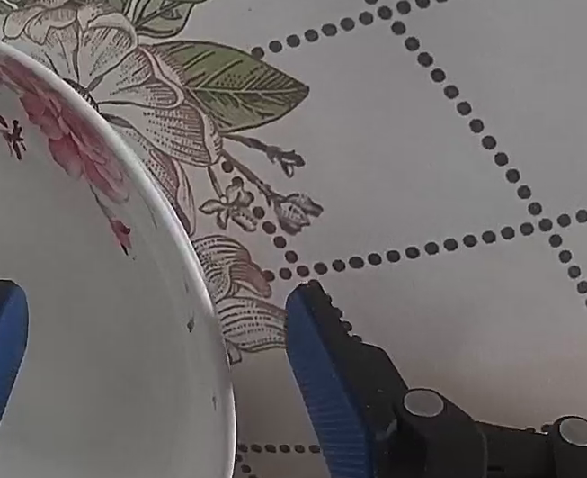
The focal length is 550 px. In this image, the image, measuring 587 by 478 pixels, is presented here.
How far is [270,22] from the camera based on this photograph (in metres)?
0.130

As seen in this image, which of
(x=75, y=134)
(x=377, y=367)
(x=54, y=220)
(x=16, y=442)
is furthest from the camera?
(x=16, y=442)

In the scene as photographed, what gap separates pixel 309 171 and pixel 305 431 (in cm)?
7.7

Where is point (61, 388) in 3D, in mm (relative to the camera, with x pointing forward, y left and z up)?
(179, 78, -55)

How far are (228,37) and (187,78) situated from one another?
16 millimetres

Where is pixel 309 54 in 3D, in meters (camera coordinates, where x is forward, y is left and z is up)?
(0.129, -0.005, 0.044)

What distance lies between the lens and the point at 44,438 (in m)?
0.182

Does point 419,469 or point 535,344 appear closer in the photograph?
point 419,469

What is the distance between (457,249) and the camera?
0.131 m

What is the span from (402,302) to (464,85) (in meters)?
0.054

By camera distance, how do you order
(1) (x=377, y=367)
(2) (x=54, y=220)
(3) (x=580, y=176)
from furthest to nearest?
(2) (x=54, y=220), (3) (x=580, y=176), (1) (x=377, y=367)

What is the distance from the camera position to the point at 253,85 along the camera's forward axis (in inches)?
5.35

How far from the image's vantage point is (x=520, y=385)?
0.443 feet

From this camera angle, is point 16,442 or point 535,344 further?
point 16,442

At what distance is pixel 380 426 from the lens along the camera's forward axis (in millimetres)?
84

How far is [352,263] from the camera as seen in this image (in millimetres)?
140

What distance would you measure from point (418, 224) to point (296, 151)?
0.035 metres

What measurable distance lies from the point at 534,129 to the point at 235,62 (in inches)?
3.00

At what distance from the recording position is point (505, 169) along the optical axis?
123 mm

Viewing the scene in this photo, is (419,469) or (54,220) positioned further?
(54,220)

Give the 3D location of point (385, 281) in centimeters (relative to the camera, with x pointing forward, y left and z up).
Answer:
(13.9, -2.3, -1.1)

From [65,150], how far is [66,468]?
0.116m

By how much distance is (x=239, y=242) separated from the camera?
14.8 cm
